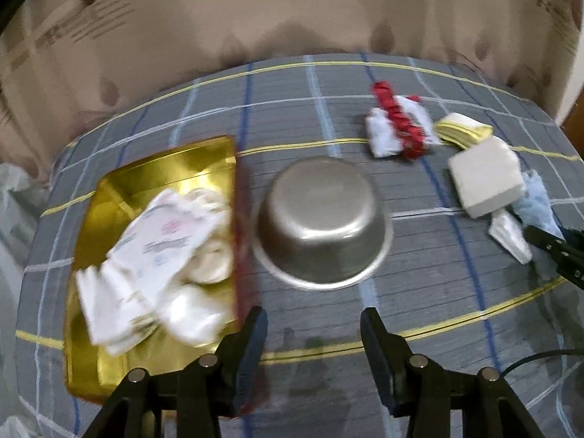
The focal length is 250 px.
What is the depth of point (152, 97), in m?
0.362
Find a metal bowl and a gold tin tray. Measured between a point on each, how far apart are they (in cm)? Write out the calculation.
Metal bowl: at (322, 229), depth ≈ 17.7 cm
Gold tin tray: at (207, 163), depth ≈ 24.1 cm
Offset across the image ≈ 14.2 cm
Depth offset = 24.1 − 17.7 = 6.4 cm
Straight-line distance = √(offset across the image² + depth offset²) = √(14.2² + 6.4²) = 15.6 cm
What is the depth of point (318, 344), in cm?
17.8
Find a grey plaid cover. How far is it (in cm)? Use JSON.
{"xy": [322, 434], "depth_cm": 14.3}
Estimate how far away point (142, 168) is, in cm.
22.1
